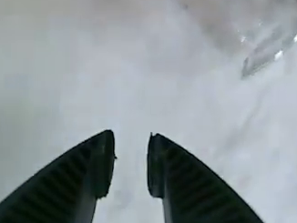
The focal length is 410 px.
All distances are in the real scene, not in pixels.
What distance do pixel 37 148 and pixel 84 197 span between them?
8.4cm

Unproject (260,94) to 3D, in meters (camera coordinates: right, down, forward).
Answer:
(0.049, -0.008, 0.182)

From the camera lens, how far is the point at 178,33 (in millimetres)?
180

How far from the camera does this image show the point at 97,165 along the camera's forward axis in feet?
0.411

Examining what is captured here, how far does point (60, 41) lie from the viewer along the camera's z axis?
0.181 meters

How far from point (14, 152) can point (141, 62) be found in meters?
0.072

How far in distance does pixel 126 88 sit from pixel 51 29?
1.66 inches

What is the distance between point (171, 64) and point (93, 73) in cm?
3.5

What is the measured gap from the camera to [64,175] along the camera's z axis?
11.6cm

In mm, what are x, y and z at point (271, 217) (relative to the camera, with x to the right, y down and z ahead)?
(56, 48, 189)

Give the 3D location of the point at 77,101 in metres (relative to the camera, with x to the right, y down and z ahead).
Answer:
(-0.032, -0.005, 0.184)

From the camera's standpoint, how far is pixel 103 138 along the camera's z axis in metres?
0.138

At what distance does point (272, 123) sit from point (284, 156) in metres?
0.016

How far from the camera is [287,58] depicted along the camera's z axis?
18.0 cm

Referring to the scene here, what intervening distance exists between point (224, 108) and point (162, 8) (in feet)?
0.170

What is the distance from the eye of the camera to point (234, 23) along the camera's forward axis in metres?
0.179

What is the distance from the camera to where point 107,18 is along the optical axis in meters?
0.180

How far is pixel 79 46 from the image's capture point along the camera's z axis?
0.181m
